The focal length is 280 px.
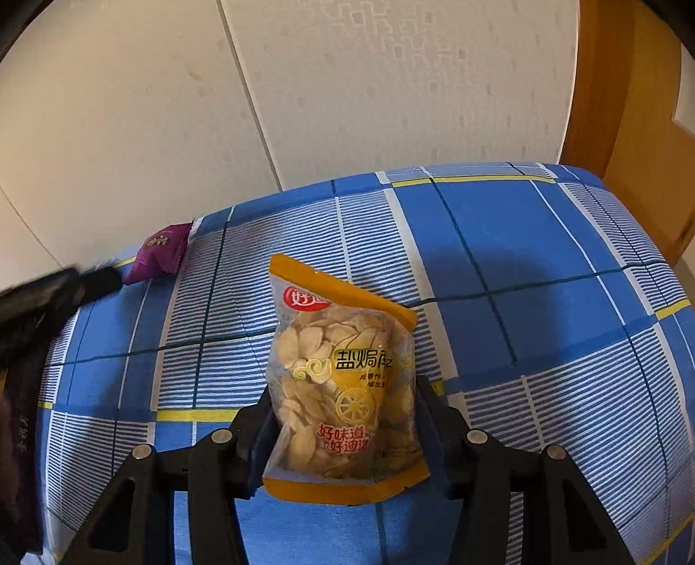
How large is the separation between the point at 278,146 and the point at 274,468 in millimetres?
275

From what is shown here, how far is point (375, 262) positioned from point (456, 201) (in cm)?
9.1

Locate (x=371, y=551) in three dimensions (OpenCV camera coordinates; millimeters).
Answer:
(11, 116, 81)

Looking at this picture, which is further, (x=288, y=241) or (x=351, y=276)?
(x=288, y=241)

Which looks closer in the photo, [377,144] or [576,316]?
[576,316]

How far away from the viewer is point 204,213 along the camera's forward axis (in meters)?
0.30

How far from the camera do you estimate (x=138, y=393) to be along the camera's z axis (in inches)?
5.71

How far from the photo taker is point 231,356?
15.4 cm

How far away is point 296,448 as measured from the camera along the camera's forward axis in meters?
0.08

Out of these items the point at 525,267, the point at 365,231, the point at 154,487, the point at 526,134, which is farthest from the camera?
the point at 526,134

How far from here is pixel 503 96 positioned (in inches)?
8.91

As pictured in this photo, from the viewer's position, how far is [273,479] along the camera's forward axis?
7.7 centimetres

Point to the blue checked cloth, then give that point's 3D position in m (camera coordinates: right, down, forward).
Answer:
[555,272], at (0.143, -0.010, 0.156)

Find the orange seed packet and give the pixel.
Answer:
(343, 391)

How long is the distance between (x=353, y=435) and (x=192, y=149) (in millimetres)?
293

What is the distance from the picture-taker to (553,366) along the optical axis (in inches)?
4.72

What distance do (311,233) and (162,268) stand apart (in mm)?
126

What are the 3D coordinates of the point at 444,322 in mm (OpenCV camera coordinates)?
(53, 21, 147)

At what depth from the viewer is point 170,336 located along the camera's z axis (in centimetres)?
17.0
